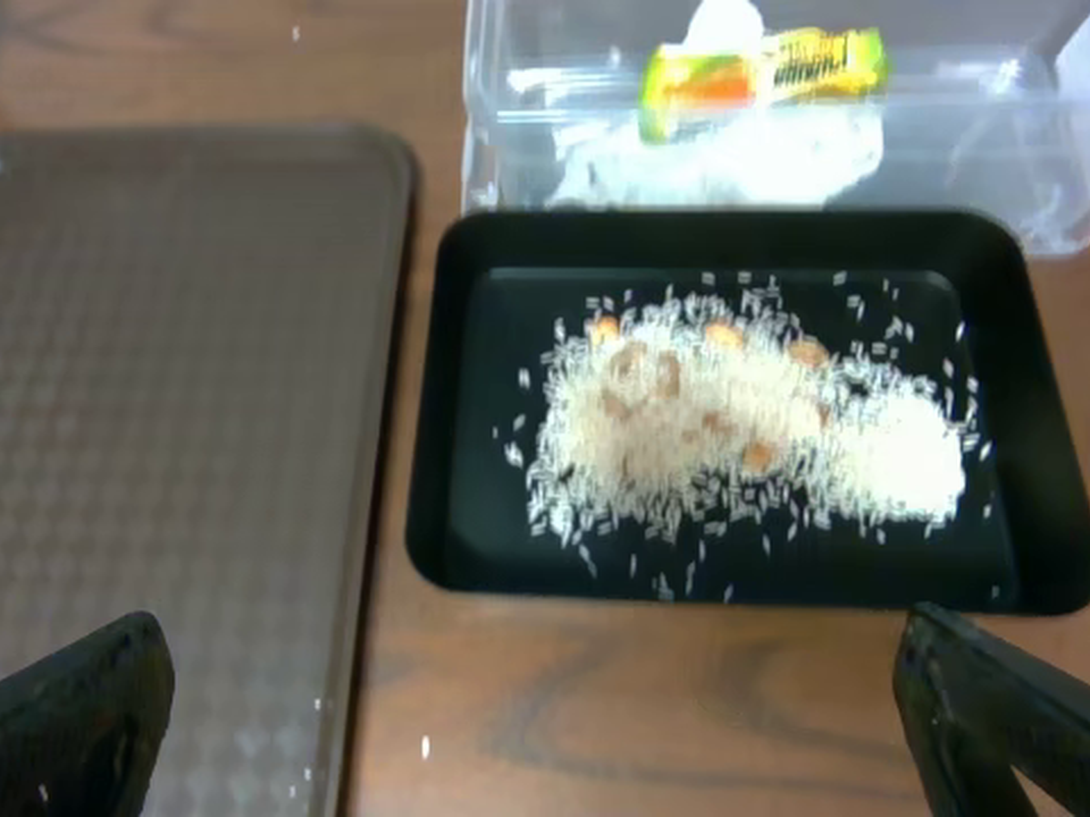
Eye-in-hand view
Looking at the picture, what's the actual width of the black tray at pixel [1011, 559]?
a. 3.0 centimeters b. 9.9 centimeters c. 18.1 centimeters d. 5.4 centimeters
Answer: c. 18.1 centimeters
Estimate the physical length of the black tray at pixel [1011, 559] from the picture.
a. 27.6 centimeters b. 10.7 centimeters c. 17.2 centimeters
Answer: a. 27.6 centimeters
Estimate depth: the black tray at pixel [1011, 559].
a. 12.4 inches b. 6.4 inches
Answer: a. 12.4 inches
